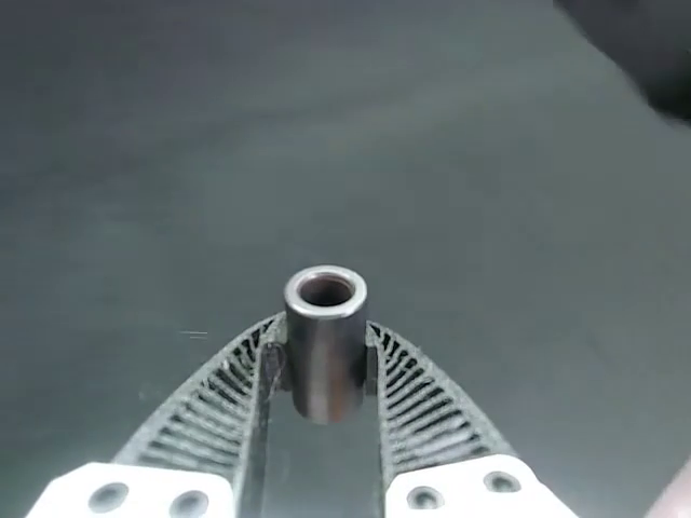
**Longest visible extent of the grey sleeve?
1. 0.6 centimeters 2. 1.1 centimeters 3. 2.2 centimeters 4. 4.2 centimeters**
4

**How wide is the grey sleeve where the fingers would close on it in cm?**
1.9 centimeters

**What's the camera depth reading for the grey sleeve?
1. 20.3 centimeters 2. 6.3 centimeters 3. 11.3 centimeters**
3

